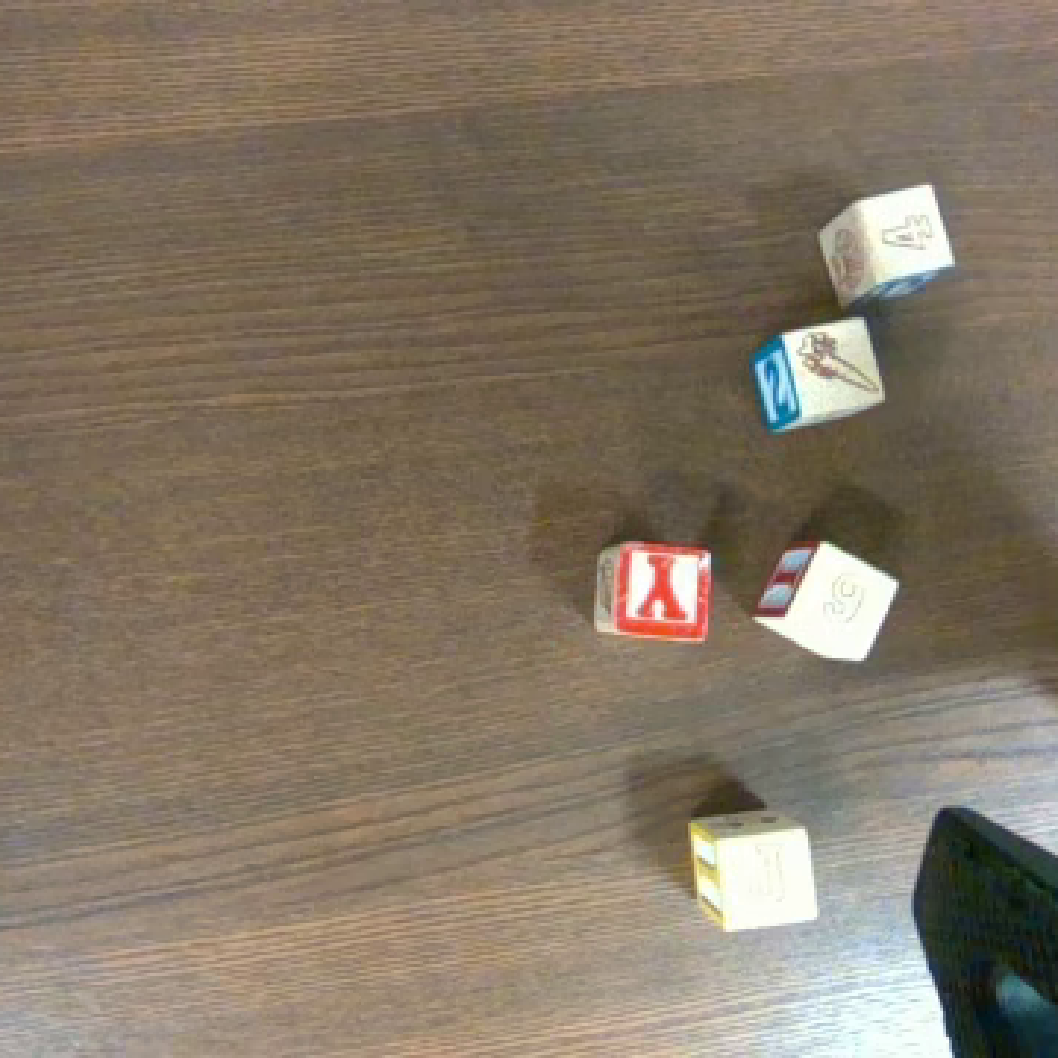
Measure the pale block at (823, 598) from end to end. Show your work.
Physical size ≈ 3.9 cm
Endpoints: (772, 573), (879, 627)
Size in pixels = √((879 - 772)² + (627 - 573)²) = 120 px
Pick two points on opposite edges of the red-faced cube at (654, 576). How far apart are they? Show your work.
Physical size ≈ 3.0 cm
Endpoints: (650, 635), (657, 544)
Size in pixels = √((657 - 650)² + (635 - 544)²) = 91 px
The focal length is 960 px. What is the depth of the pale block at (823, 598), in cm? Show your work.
Depth = focal length · physical size / size in pixels = 960 · 3.9 / 120 = 31.2 cm
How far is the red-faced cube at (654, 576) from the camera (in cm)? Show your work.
Depth = focal length · physical size / size in pixels = 960 · 3.0 / 91 = 31.6 cm
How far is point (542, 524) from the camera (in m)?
0.342
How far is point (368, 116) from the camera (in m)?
0.352
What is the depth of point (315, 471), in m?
0.338
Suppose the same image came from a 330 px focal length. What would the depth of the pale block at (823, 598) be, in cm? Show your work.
Depth = focal length · physical size / size in pixels = 330 · 3.9 / 120 = 10.7 cm
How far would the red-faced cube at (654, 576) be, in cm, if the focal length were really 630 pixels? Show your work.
Depth = focal length · physical size / size in pixels = 630 · 3.0 / 91 = 20.8 cm
